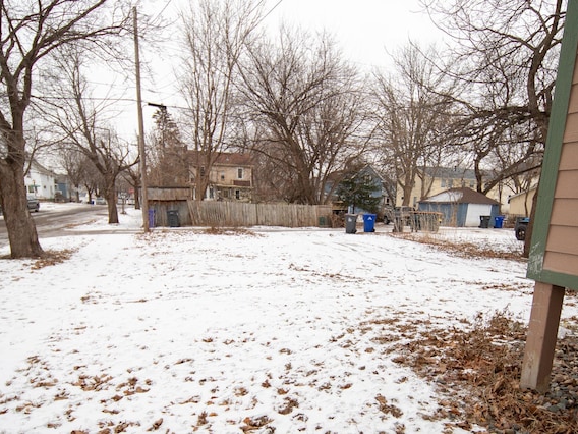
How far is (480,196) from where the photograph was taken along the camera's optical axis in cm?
2446

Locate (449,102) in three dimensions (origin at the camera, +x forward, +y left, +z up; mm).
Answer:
(7795, -4346, 3111)

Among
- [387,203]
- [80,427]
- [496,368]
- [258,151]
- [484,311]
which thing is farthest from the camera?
[387,203]

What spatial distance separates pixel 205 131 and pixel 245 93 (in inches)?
141

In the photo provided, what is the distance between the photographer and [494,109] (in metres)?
7.59

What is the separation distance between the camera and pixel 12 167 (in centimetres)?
696

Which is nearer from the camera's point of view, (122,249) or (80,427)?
(80,427)

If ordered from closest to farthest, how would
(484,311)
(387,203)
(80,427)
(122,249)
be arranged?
(80,427), (484,311), (122,249), (387,203)

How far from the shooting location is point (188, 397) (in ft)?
7.65

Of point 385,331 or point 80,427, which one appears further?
point 385,331

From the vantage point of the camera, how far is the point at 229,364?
9.23ft

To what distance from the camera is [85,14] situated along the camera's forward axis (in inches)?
277

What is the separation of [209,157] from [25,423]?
1779cm

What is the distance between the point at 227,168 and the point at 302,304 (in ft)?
119

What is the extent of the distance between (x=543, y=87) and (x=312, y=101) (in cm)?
1173

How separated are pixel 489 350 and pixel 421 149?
6176 mm

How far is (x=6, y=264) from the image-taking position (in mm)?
6754

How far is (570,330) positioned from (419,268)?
12.2ft

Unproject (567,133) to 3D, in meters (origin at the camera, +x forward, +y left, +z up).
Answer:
(2.06, -2.00, 0.60)

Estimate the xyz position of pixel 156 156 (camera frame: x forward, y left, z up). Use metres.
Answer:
(30.53, 14.00, 6.41)

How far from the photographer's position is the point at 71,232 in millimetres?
13093

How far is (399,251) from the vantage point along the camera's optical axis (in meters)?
9.25

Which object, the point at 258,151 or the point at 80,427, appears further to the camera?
the point at 258,151
